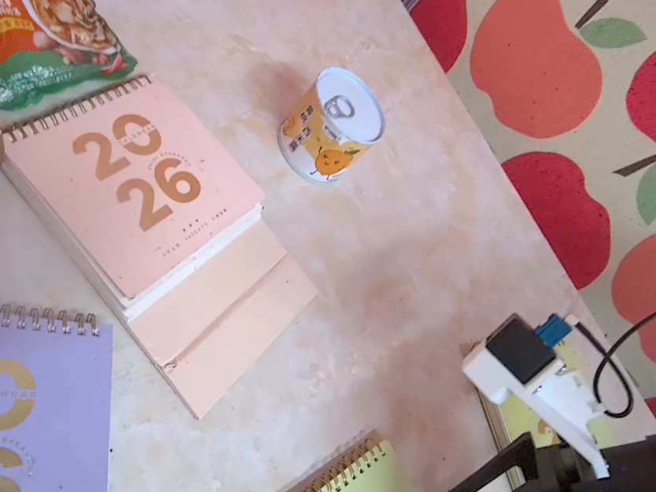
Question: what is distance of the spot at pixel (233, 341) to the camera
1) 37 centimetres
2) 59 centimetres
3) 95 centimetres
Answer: 1) 37 centimetres

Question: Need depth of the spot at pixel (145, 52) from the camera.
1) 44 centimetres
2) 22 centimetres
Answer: 1) 44 centimetres

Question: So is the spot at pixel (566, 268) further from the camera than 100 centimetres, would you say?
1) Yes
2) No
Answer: 2) No

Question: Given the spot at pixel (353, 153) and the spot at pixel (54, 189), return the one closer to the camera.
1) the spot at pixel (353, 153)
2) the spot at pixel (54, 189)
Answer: 2) the spot at pixel (54, 189)

